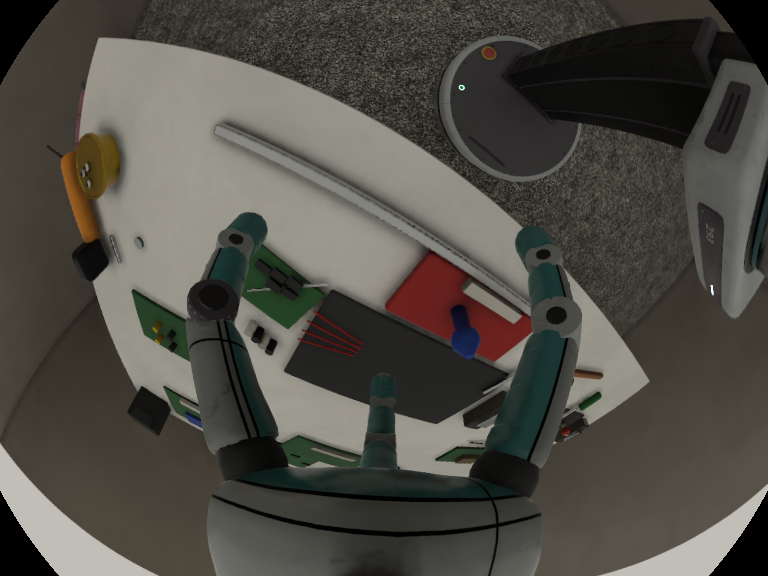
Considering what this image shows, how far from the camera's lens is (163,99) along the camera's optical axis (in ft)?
0.75

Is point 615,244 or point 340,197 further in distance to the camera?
point 615,244

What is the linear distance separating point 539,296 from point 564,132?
3.130ft

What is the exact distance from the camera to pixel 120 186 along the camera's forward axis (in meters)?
0.31

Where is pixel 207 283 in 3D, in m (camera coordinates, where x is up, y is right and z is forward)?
(0.001, -0.048, 0.061)

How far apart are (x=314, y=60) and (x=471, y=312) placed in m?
1.05

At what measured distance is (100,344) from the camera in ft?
3.47

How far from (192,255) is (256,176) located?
0.22 m

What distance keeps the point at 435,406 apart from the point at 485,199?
0.54 meters

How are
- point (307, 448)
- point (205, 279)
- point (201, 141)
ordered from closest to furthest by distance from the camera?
1. point (205, 279)
2. point (201, 141)
3. point (307, 448)

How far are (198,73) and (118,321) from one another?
854 mm

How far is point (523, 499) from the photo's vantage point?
3.2cm

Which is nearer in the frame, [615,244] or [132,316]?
[132,316]

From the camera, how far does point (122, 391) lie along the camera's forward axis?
1017mm

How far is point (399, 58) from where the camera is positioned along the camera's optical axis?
2.340 ft

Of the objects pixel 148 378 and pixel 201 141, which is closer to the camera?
pixel 201 141

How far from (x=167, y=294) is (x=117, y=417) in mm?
1500

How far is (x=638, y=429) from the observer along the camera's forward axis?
1041 millimetres

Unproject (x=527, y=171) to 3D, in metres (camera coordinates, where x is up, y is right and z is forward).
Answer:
(0.393, 0.484, 0.731)

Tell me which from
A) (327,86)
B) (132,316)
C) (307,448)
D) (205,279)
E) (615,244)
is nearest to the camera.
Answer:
(205,279)

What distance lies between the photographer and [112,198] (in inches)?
12.60

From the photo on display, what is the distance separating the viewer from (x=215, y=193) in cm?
33.4

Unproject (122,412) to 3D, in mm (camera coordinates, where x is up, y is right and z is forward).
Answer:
(-802, -1685, 935)
